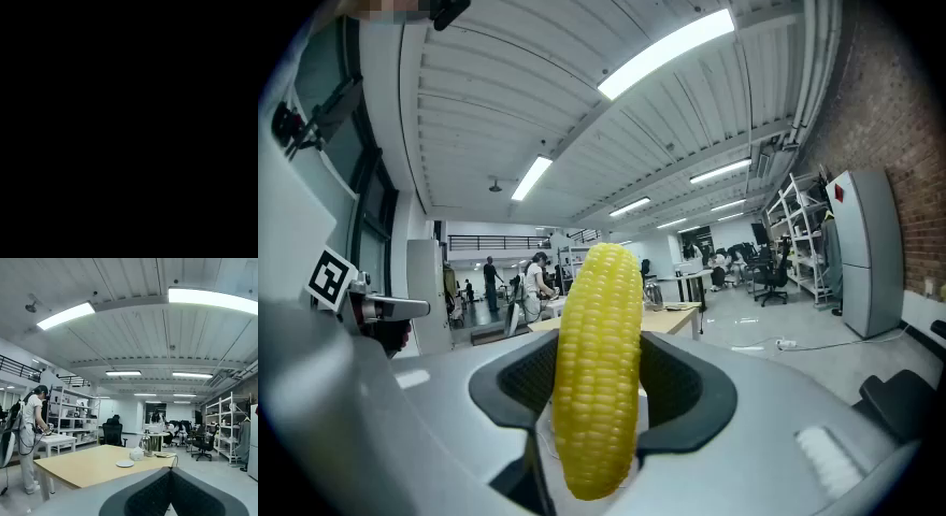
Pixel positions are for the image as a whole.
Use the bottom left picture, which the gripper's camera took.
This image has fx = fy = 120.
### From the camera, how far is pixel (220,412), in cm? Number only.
315.5

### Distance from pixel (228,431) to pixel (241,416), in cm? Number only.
82.3

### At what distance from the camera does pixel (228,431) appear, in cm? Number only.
305.4

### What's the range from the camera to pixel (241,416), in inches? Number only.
100.9

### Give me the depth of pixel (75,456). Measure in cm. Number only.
105.7

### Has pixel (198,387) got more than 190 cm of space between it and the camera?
yes

